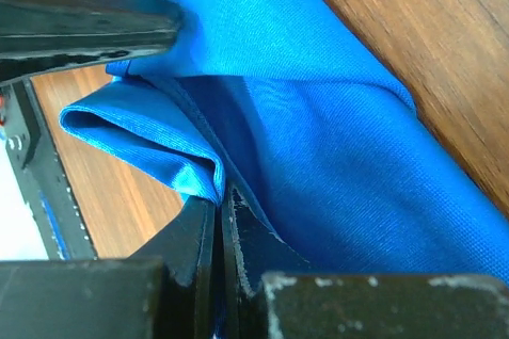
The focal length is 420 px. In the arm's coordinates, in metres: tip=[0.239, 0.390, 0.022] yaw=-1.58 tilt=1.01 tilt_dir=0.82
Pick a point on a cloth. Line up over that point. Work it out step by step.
Cloth: at (266, 99)
Spot straight below the gripper: (238, 183)
Gap right in the image ≈ 0.022 m
Gap up in the image ≈ 0.035 m
Image right, in the arm's axes = (cos(yaw), sin(yaw)) = (cos(-1.58), sin(-1.58)) = (-0.009, -1.000)
Image up, in the arm's axes = (-sin(yaw), cos(yaw)) = (1.000, -0.009)
Move = gap right × image right + gap up × image up = 0.022 × (-0.009, -1.000) + 0.035 × (1.000, -0.009) = (0.035, -0.022) m
Target = tip + move = (0.239, 0.390) + (0.035, -0.022) = (0.274, 0.368) m
Distance to move = √(0.035² + (-0.022)²) = 0.041 m
Lined up before moving (within 0.02 m)? 0.041 ≥ 0.02, so no
